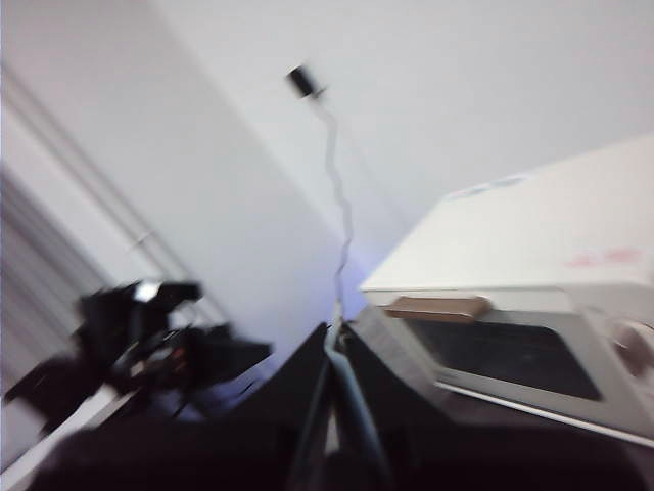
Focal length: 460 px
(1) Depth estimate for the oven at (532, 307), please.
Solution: 355 mm
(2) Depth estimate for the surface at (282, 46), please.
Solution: 1083 mm
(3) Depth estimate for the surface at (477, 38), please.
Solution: 777 mm
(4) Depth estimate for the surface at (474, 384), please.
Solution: 538 mm
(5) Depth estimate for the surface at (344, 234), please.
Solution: 1395 mm
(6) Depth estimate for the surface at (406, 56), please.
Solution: 894 mm
